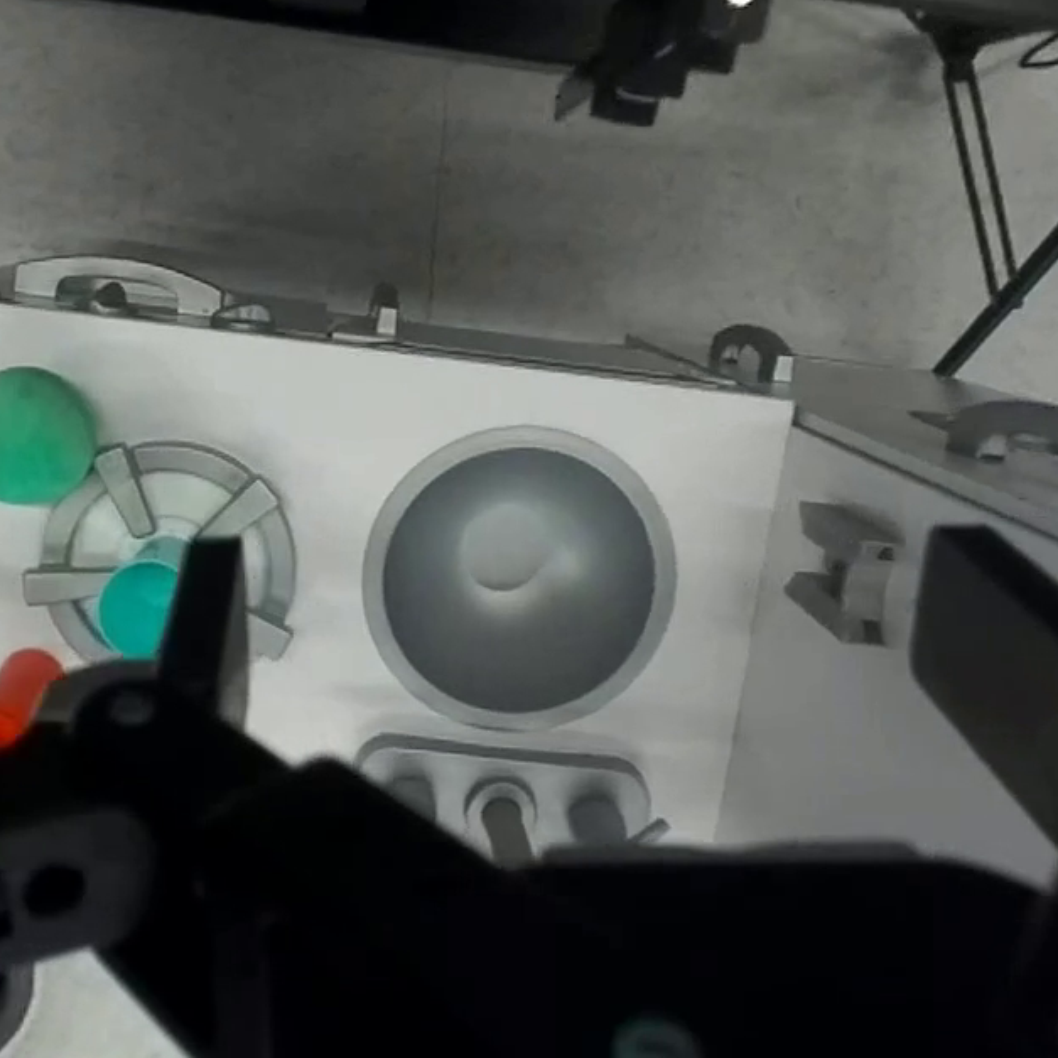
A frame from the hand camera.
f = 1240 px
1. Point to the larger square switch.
No larger square switch in view, so I can't say.
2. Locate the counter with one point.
(334, 468)
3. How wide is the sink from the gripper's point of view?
163 millimeters
